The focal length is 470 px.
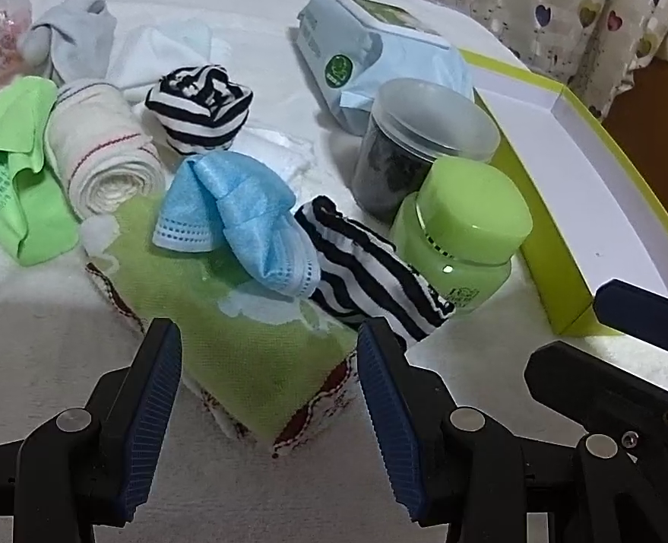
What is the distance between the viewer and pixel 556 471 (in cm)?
7.5

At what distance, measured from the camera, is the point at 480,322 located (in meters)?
0.22

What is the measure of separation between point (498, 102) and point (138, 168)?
1.133 feet

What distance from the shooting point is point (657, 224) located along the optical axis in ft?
0.99

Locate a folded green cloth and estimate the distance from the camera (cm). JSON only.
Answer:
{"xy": [245, 338], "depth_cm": 14.3}

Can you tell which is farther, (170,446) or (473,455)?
(170,446)

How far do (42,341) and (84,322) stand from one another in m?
0.02

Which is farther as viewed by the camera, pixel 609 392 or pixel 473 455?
pixel 609 392

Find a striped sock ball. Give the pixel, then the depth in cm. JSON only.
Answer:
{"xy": [200, 106], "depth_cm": 19.3}

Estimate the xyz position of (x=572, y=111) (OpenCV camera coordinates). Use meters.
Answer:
(0.243, -0.148, 0.404)

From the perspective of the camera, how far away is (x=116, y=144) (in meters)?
0.17

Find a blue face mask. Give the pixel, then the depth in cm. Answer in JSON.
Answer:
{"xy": [238, 217], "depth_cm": 13.3}

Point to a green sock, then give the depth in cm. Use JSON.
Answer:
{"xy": [2, 171], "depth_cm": 16.0}

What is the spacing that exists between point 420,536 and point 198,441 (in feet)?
0.28

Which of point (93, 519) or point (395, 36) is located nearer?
point (93, 519)

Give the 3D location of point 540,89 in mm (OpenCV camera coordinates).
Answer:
(212, -171, 410)

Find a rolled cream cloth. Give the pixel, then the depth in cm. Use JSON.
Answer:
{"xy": [105, 156], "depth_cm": 16.4}

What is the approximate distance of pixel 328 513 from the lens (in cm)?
14.7

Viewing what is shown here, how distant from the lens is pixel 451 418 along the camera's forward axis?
0.08 meters

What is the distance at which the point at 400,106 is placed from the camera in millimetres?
225

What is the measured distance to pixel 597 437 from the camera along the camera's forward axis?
0.08 meters

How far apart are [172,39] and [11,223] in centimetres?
14.5

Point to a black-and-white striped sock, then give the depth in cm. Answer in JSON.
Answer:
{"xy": [367, 277], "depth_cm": 15.9}
